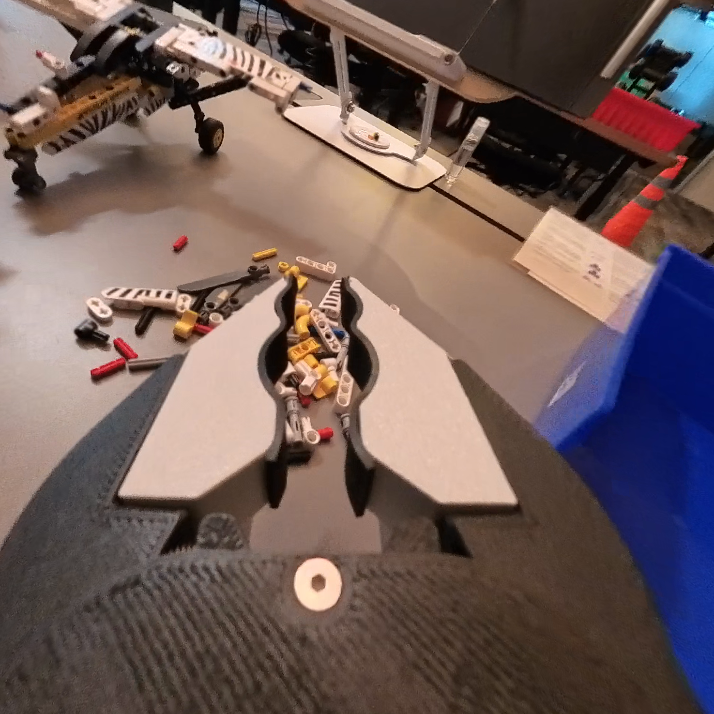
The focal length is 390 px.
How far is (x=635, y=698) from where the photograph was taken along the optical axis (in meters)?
0.049

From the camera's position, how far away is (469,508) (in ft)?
0.224

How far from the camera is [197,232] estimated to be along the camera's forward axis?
0.269 metres

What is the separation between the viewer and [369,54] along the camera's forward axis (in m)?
1.841

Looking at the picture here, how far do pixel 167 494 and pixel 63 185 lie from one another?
291 millimetres

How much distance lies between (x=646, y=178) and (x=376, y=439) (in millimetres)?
4423

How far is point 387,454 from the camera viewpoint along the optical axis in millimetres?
74

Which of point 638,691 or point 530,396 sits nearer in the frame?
point 638,691

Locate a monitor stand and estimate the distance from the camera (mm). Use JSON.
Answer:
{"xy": [364, 142], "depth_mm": 513}

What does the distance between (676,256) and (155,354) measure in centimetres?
37.6

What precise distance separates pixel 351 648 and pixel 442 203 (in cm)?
50.9

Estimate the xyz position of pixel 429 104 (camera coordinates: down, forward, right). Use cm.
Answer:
(-30.7, 44.8, 8.4)

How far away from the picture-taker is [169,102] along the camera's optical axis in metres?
0.295

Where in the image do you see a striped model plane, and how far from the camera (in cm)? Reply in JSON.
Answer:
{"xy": [117, 86], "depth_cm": 24.2}

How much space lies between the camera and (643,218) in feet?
7.838

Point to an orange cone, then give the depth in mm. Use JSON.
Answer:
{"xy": [640, 206], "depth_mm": 2344}

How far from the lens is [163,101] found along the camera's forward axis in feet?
0.952

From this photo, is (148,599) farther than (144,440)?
No

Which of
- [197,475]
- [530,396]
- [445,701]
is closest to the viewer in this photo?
[445,701]

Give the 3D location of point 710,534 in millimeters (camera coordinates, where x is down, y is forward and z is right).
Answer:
(103, 271, 209)
